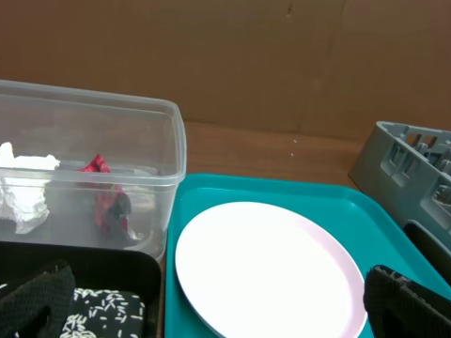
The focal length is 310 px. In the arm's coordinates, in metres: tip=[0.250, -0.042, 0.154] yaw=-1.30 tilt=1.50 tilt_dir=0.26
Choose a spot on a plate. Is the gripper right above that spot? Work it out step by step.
Plate: pixel (271, 280)
Going straight down, the gripper lands: below the picture
Offset right in the picture ≈ 0.080 m
Offset up in the picture ≈ 0.139 m
Picture right, in the arm's axes = (cos(yaw), sin(yaw)) = (cos(-1.30), sin(-1.30)) = (0.267, -0.964)
Picture up, in the arm's axes = (-sin(yaw), cos(yaw)) = (0.964, 0.267)
Move = offset right × picture right + offset up × picture up = 0.080 × (0.267, -0.964) + 0.139 × (0.964, 0.267) = (0.155, -0.040) m
New position = tip + move = (0.250, -0.042) + (0.155, -0.040) = (0.405, -0.082) m
Distance to move = √(0.155² + (-0.040)²) = 0.160 m
Lined up (within 0.02 m)? 0.160 ≥ 0.02, so no
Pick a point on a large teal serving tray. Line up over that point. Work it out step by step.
Large teal serving tray: pixel (335, 206)
Going straight down, the gripper lands: below the picture
Offset right in the picture ≈ 0.200 m
Offset up in the picture ≈ 0.293 m
Picture right, in the arm's axes = (cos(yaw), sin(yaw)) = (cos(-1.30), sin(-1.30)) = (0.267, -0.964)
Picture up, in the arm's axes = (-sin(yaw), cos(yaw)) = (0.964, 0.267)
Move = offset right × picture right + offset up × picture up = 0.200 × (0.267, -0.964) + 0.293 × (0.964, 0.267) = (0.336, -0.115) m
New position = tip + move = (0.250, -0.042) + (0.336, -0.115) = (0.586, -0.157) m
Distance to move = √(0.336² + (-0.115)²) = 0.355 m
Lined up already (within 0.02 m)? 0.355 ≥ 0.02, so no
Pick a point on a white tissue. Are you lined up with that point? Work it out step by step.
White tissue: pixel (7, 197)
Going straight down, the gripper lands: below the picture
Offset right in the picture ≈ -0.152 m
Offset up in the picture ≈ 0.128 m
Picture right, in the arm's axes = (cos(yaw), sin(yaw)) = (cos(-1.30), sin(-1.30)) = (0.267, -0.964)
Picture up, in the arm's axes = (-sin(yaw), cos(yaw)) = (0.964, 0.267)
Move = offset right × picture right + offset up × picture up = -0.152 × (0.267, -0.964) + 0.128 × (0.964, 0.267) = (0.083, 0.181) m
New position = tip + move = (0.250, -0.042) + (0.083, 0.181) = (0.333, 0.139) m
Distance to move = √(0.083² + 0.181²) = 0.199 m
Lined up (within 0.02 m)? 0.199 ≥ 0.02, so no
